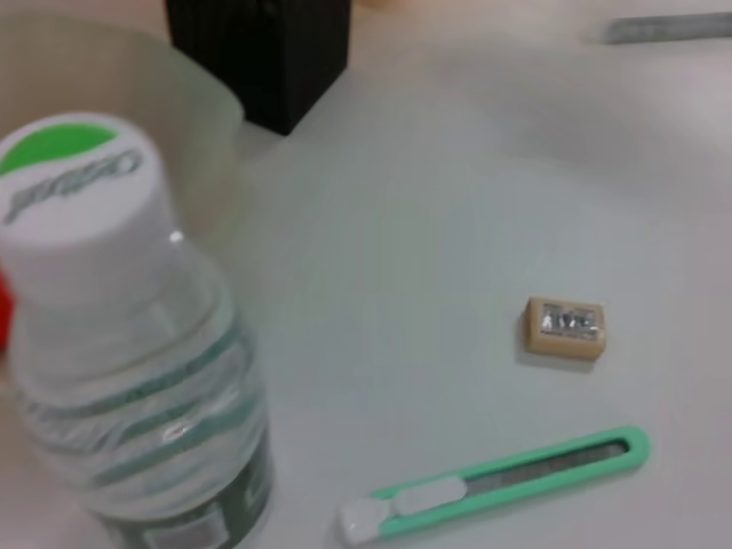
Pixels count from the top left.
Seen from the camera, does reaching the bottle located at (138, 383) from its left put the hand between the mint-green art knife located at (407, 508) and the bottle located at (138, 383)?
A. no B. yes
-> A. no
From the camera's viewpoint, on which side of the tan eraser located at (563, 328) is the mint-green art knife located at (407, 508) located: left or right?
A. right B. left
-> B. left
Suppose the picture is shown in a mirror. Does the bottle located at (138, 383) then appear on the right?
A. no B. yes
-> B. yes
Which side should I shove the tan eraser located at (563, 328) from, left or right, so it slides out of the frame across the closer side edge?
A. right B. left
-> B. left
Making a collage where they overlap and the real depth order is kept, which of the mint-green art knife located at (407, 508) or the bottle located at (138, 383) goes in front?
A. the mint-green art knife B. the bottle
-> B. the bottle
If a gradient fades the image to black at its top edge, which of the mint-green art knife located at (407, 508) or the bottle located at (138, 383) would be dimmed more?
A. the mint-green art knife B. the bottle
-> B. the bottle
